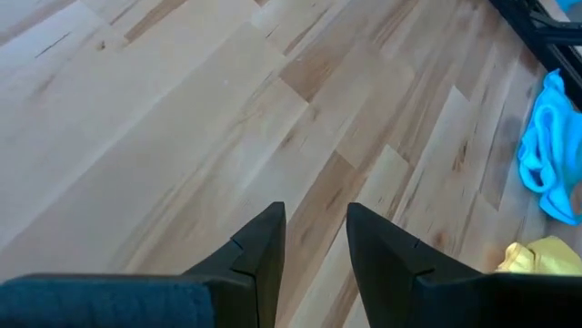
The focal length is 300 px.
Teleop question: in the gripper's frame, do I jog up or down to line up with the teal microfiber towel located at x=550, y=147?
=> down
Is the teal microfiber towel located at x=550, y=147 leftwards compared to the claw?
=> No
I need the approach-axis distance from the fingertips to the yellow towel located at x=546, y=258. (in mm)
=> 174
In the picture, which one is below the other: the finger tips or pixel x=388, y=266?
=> Pixel x=388, y=266
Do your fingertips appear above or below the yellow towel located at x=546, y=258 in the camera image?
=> Above
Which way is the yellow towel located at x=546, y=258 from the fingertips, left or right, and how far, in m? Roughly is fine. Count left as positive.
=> -0.27
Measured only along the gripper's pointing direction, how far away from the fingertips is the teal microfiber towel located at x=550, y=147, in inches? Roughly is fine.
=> 11
